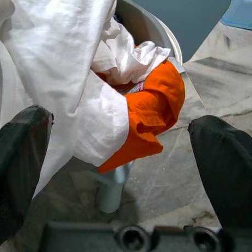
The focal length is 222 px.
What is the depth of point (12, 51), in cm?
25.7
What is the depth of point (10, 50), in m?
0.258
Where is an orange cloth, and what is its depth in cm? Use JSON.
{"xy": [152, 113], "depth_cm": 28.9}
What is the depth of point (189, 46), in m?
0.493
